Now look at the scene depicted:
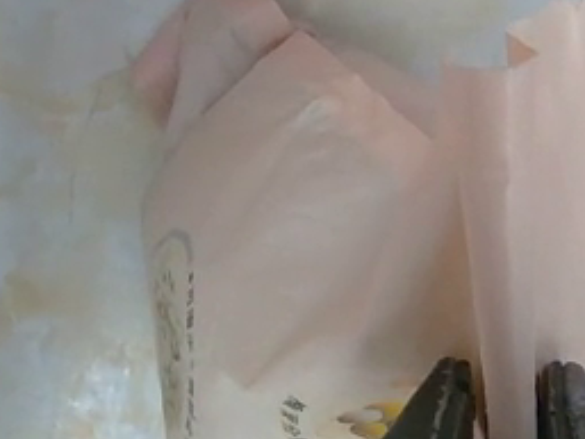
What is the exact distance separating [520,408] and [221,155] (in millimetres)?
95

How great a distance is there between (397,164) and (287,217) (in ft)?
0.076

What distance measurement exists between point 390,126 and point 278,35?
0.069 metres

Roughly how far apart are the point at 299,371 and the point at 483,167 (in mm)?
60

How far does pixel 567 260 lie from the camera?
14.4cm

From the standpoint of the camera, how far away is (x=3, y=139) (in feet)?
0.866

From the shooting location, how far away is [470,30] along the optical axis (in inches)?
10.79

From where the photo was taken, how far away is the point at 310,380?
174 millimetres

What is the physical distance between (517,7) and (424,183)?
122 millimetres

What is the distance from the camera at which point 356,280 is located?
0.174 m

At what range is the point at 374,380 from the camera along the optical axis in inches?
6.61

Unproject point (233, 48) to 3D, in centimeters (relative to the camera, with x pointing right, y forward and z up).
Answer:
(-1.3, 25.1, 4.2)

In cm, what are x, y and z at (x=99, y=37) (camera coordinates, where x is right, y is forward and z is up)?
(-4.6, 26.1, 4.5)

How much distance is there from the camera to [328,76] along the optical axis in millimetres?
203

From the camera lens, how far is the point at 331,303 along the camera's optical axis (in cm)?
17.5

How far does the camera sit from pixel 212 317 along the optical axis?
7.54 inches

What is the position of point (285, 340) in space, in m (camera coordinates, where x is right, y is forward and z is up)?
(0.000, 0.178, -0.021)
